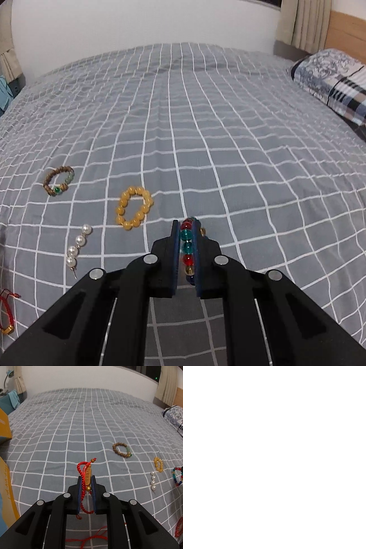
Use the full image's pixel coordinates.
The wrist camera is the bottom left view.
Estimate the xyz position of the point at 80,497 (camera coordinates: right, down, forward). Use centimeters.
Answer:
(-1.1, 4.2, 8.3)

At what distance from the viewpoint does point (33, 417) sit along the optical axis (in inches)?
15.42

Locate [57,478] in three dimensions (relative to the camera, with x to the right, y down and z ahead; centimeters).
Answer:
(-7.0, 4.3, 16.7)

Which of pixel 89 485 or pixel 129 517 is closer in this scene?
pixel 129 517

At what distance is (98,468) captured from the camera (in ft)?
0.631

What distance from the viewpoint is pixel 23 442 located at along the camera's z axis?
23.4 centimetres

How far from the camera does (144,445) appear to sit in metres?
0.267

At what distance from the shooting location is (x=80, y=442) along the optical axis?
244mm

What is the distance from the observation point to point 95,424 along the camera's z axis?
33.4cm

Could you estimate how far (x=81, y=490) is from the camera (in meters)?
0.094

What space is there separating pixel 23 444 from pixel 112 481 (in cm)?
30.0

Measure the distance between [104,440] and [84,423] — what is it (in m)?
0.136

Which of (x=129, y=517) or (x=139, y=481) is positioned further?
(x=139, y=481)

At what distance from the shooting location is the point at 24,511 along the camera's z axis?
0.347 ft

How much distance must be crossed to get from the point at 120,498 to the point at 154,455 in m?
0.205

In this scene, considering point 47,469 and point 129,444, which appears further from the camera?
point 129,444

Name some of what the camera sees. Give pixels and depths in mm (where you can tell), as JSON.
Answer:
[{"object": "red bead bracelet", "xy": [180, 526]}, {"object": "red braided cord bracelet", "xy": [82, 467]}, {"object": "grey checked bedspread", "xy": [72, 429], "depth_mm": 290}]

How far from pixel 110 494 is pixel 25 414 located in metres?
0.704
